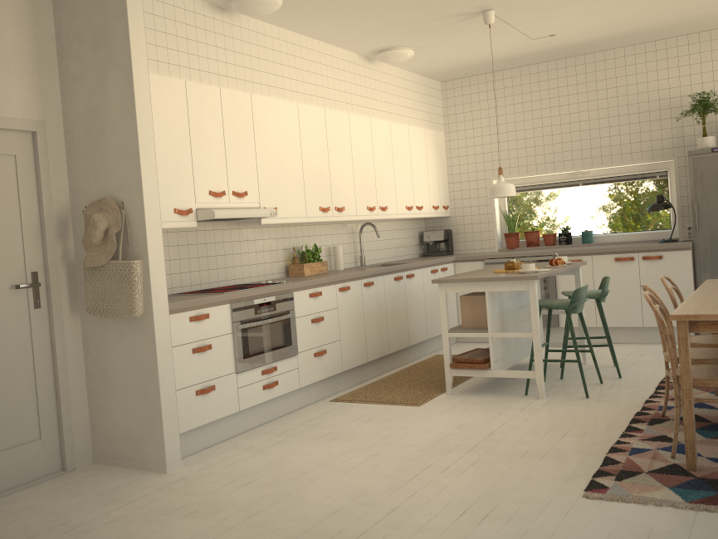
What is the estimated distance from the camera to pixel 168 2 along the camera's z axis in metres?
4.64

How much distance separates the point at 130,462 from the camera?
4.21 meters

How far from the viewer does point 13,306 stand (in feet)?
13.1

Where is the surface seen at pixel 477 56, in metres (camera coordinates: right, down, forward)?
(1.17, -2.10, 7.25)

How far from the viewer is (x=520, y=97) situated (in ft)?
26.1

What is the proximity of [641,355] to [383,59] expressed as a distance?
3483 millimetres

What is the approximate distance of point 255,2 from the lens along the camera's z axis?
15.9 feet

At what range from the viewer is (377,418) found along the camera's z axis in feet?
16.3

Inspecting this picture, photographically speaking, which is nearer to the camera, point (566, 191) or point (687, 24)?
point (687, 24)

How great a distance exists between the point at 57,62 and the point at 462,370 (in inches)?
135

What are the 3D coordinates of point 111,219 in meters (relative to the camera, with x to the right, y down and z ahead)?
(-1.39, -0.28, 4.08)

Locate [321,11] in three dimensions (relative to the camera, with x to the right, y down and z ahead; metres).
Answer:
(-0.28, -1.90, 5.38)

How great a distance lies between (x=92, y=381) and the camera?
4.33 meters

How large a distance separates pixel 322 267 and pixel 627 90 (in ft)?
12.0

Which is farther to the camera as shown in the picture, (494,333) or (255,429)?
(494,333)

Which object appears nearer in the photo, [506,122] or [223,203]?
[223,203]

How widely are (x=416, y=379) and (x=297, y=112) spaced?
2.38 m

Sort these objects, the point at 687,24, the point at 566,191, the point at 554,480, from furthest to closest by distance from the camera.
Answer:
the point at 566,191 > the point at 687,24 > the point at 554,480

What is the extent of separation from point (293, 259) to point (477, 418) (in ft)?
7.02

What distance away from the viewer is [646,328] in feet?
23.0

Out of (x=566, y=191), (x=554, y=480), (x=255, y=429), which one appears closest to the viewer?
(x=554, y=480)

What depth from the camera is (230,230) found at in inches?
219

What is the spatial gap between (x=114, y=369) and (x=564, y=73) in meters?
5.61
